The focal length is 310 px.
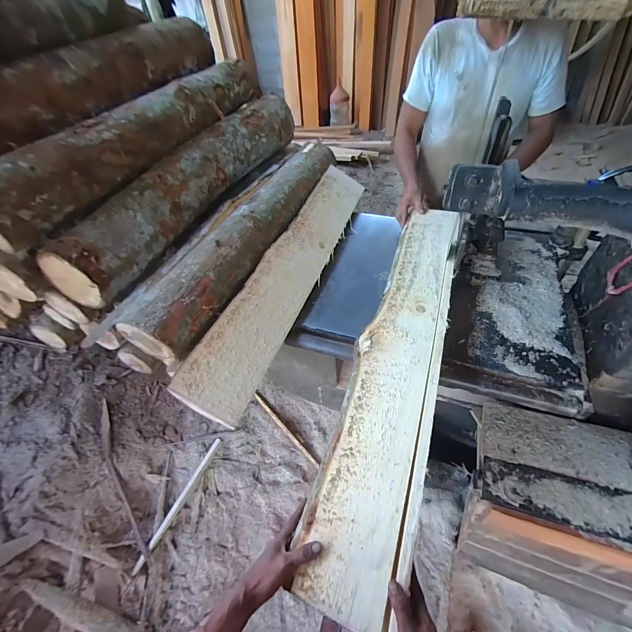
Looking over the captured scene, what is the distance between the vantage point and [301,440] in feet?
4.333

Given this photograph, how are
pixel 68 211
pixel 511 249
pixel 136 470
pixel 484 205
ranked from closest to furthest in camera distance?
pixel 484 205 < pixel 68 211 < pixel 511 249 < pixel 136 470

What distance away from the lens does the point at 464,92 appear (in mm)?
1025

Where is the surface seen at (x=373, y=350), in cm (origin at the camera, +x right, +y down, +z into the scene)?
(13.8, 8.2, 71.8)

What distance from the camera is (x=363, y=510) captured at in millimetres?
505

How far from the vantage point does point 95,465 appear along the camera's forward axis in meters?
1.142

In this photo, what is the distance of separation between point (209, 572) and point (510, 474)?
41.63 inches

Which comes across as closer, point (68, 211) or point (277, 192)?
point (68, 211)

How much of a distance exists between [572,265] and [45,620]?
6.942 feet

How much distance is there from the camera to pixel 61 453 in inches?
44.79

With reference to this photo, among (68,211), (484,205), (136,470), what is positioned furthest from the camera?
(136,470)

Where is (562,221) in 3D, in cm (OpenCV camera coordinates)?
(40.6, -15.4, 48.9)

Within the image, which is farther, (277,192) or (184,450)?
(184,450)

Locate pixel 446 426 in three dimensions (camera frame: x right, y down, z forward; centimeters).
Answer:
(65.4, 55.1, 147.9)

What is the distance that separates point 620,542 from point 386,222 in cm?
114.2

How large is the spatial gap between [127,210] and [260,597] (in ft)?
3.099

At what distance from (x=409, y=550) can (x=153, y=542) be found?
1050 mm

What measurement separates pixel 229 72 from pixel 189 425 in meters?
1.416

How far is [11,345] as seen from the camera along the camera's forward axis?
4.222ft

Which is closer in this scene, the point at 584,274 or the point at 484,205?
the point at 484,205

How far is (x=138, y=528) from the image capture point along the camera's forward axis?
3.618 feet

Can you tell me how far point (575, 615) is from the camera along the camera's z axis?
1.016 meters

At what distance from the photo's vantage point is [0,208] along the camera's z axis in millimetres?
697
